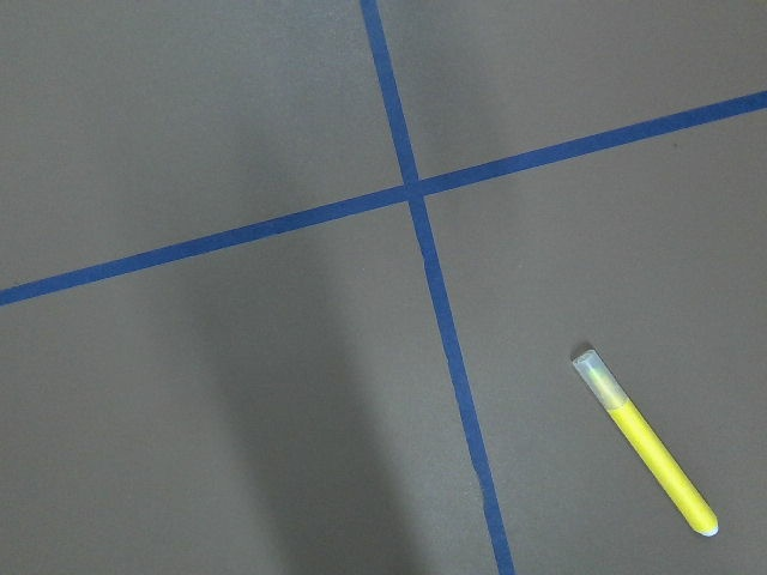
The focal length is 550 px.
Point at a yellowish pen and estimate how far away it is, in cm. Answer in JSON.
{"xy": [690, 503], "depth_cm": 34.3}
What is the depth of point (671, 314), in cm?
34.3
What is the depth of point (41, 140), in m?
0.359
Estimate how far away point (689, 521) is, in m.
0.346
